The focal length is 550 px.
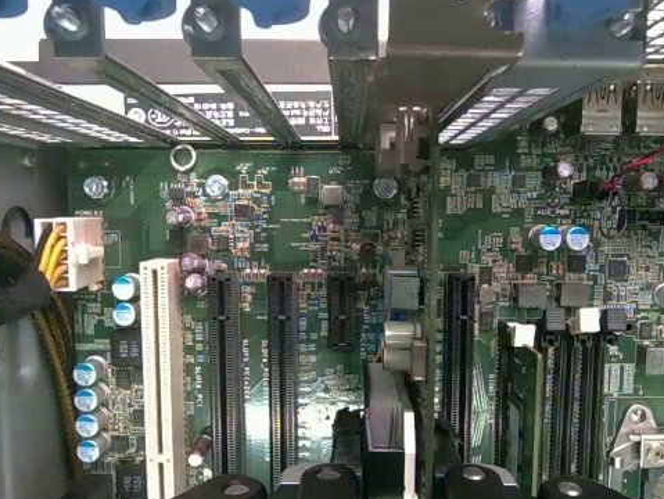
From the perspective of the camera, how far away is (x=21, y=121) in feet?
0.446

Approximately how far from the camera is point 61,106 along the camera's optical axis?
4.78 inches

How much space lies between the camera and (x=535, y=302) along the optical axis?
0.186 metres

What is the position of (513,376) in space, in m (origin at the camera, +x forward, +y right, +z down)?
(0.179, 0.061, 0.042)

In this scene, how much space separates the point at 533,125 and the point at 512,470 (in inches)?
4.65

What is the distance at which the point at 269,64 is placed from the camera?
9.1 centimetres

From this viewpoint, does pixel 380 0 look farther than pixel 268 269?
No

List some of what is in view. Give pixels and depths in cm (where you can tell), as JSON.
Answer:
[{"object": "green motherboard", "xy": [293, 212], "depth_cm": 19.1}, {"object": "gpu", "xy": [392, 427]}]

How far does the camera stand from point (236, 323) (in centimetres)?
19.3

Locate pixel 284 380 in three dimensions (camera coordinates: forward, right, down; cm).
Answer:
(19.4, -1.7, 4.7)

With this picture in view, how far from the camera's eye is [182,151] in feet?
0.625

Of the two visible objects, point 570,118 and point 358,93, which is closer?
point 358,93

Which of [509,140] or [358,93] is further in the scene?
[509,140]

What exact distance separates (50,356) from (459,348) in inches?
5.50

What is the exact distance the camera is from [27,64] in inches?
3.66

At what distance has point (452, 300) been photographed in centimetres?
18.5

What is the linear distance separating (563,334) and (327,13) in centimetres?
14.7

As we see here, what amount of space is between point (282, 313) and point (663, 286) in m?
0.135
